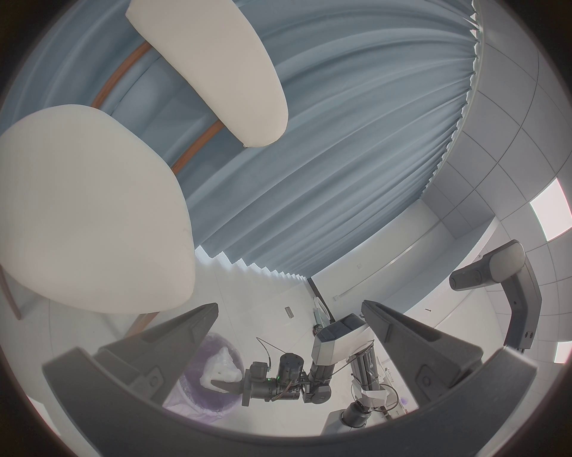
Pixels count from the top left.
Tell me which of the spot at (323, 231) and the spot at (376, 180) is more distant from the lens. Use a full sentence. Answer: Comparing how far the spot at (323, 231) and the spot at (376, 180) are from the camera, the farther is the spot at (323, 231).
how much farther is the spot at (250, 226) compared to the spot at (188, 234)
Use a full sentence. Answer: Depth-wise, the spot at (250, 226) exceeds the spot at (188, 234) by 22.5 in.
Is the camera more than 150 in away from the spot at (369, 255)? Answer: No.
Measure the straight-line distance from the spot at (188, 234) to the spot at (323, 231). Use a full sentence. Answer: Taking depth into account, the spot at (188, 234) and the spot at (323, 231) are 49.4 in apart.
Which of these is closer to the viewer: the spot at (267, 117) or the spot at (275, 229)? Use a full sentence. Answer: Of the spot at (267, 117) and the spot at (275, 229), the one in front from the camera's view is the spot at (267, 117).
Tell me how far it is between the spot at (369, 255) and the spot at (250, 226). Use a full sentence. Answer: As the crow flies, the spot at (369, 255) to the spot at (250, 226) is 101.4 in.
